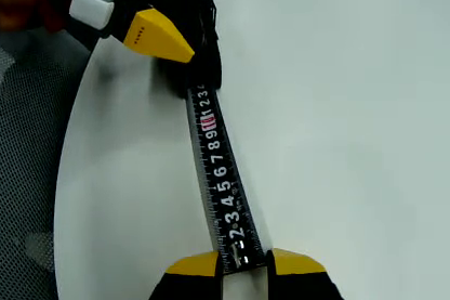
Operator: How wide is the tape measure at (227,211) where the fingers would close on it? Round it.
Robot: My estimate is 1 in.
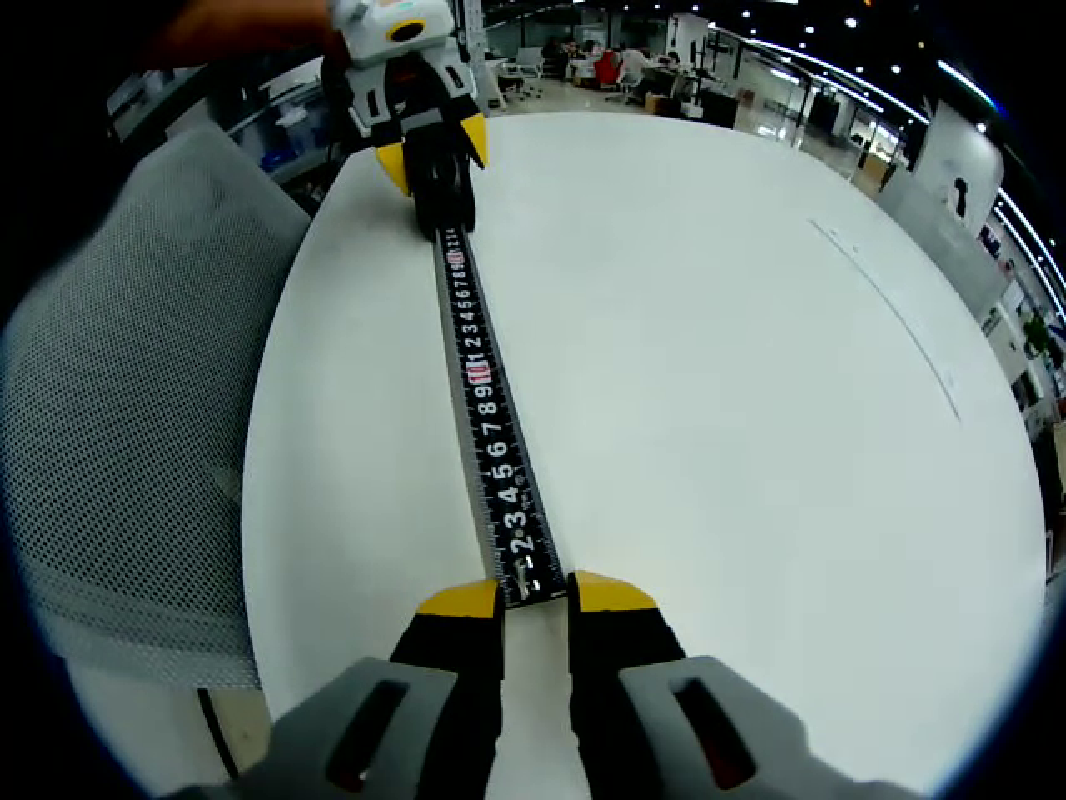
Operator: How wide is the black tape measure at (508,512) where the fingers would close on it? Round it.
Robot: My estimate is 1 in.
